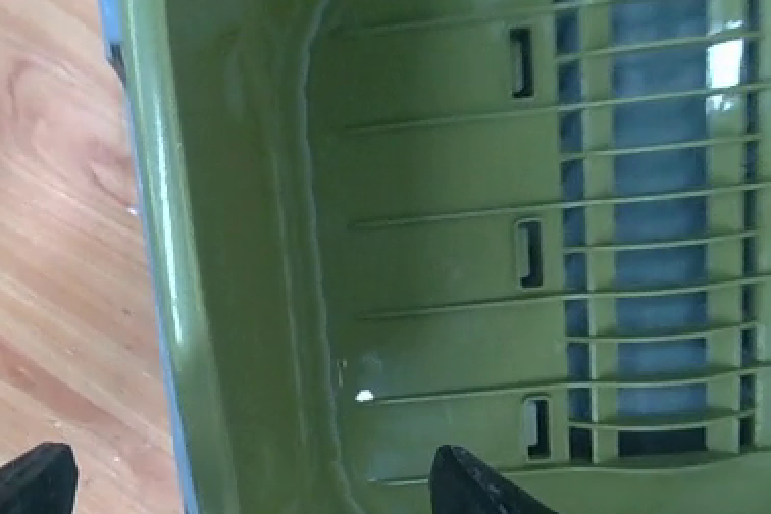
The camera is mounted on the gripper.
lateral correction for the large container seen at (537, 170) ... Right
the large container seen at (537, 170) offset from the gripper tips along pointing direction ... 140mm
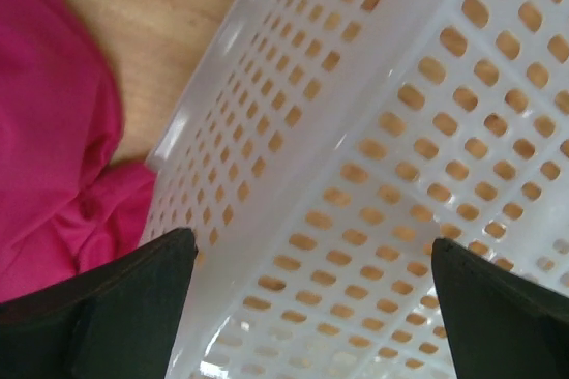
lateral correction for the large container seen at (391, 94) ... Right
the large container seen at (391, 94) offset from the gripper tips along pointing direction ... 16mm
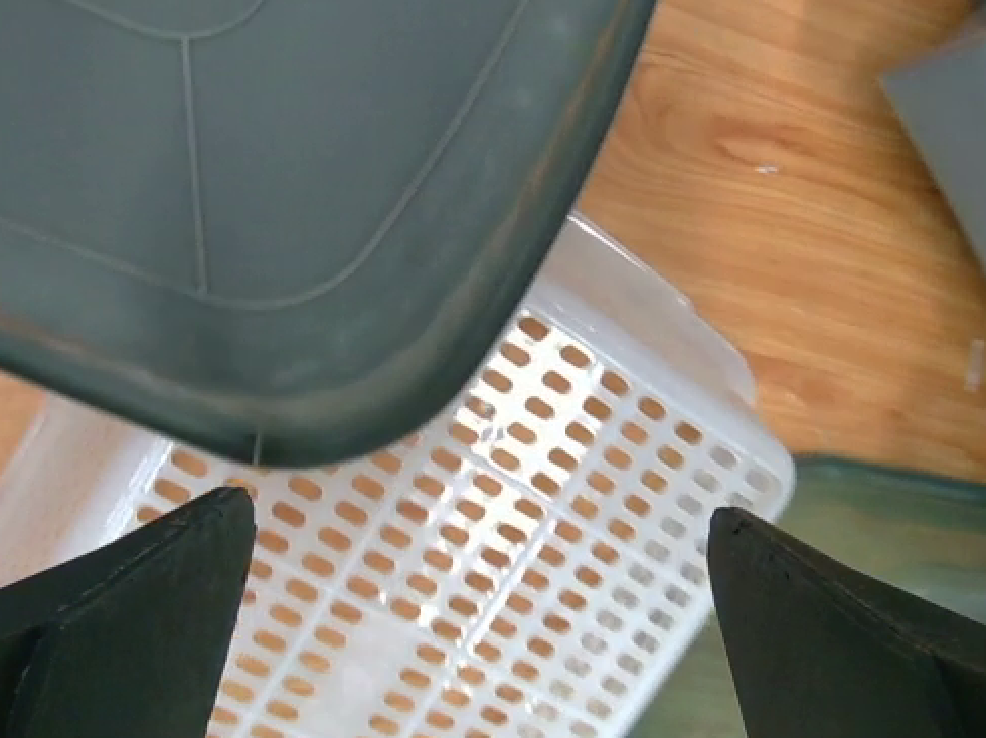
the basket seen at (475, 596) offset from the gripper tips along pointing direction ... 36mm
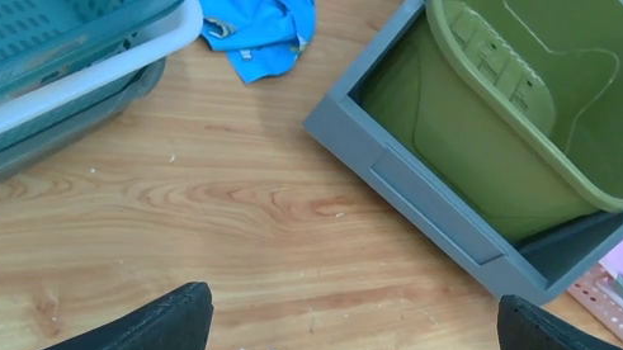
the basket seen at (39, 1) offset from the gripper tips along pointing direction ... 318mm
